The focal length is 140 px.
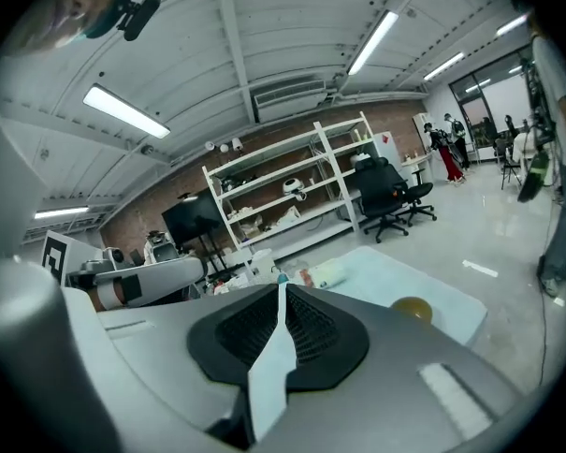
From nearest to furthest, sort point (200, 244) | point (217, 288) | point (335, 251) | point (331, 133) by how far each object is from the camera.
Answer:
point (217, 288)
point (335, 251)
point (331, 133)
point (200, 244)

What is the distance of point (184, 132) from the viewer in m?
1.909

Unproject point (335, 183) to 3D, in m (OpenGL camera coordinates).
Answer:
(1.086, 0.871, -2.729)

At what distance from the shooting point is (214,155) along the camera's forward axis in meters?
2.488

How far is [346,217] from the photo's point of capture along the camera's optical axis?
110.32 inches

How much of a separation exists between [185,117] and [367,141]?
10.195 ft

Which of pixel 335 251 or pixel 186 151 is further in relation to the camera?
pixel 186 151

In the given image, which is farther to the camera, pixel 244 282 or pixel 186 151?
pixel 186 151

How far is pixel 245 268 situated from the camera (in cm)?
284.7

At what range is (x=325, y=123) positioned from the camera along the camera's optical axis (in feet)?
8.278

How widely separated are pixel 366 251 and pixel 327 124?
3.039m

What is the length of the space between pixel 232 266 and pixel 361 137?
3.805 m

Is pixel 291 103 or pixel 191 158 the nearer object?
pixel 291 103

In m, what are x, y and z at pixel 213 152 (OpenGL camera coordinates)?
(-1.418, 1.504, -2.470)

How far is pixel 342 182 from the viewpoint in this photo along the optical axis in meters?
2.160

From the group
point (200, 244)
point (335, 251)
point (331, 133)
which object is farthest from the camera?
point (200, 244)

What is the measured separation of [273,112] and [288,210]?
5.962ft

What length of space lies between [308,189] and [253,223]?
40.69 inches

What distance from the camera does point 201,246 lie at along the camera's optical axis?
2755 mm

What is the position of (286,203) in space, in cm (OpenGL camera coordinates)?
(7.5, 45.9, -278.0)

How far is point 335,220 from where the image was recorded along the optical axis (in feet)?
9.222

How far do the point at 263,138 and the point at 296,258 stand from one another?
2.422 m

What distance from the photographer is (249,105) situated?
181.7 centimetres
